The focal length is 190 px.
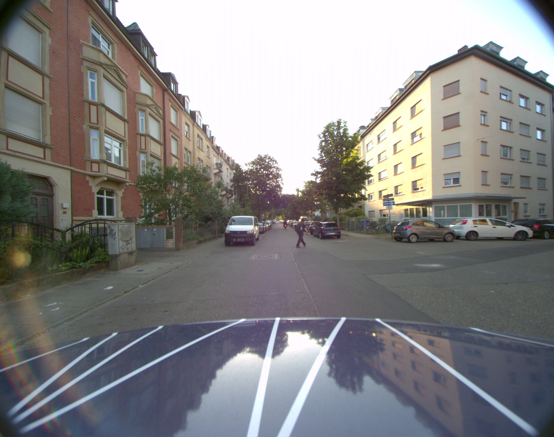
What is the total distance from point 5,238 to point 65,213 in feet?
28.5

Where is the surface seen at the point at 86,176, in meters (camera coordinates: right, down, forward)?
(-11.43, -2.61, 11.57)

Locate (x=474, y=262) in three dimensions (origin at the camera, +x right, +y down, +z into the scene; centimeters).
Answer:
(720, 153, 714)

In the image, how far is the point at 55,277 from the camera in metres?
4.80

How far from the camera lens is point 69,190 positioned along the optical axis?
10.6 meters

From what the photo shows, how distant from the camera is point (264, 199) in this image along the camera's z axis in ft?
128

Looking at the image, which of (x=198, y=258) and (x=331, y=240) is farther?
(x=331, y=240)

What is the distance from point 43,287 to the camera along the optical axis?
4.42m

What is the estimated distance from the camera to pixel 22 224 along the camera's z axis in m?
4.07

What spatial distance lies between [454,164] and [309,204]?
17.9 meters

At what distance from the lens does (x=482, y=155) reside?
17.8m

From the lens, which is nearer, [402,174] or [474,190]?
[474,190]

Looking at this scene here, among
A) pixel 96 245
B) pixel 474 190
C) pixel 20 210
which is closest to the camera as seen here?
pixel 20 210

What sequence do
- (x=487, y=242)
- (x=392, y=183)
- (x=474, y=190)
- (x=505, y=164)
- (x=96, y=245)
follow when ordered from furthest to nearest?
(x=392, y=183), (x=505, y=164), (x=474, y=190), (x=487, y=242), (x=96, y=245)

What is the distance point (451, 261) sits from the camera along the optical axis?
7531 millimetres

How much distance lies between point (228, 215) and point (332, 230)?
1135cm

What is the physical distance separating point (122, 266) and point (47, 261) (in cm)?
161

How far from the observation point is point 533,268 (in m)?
6.37

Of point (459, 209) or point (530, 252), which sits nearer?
point (530, 252)

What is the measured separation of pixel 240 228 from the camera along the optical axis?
1229 cm

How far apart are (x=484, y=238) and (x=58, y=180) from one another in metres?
25.0

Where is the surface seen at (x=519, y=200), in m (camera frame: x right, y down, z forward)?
(25.18, -2.08, 20.27)

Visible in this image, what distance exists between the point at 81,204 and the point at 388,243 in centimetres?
1908
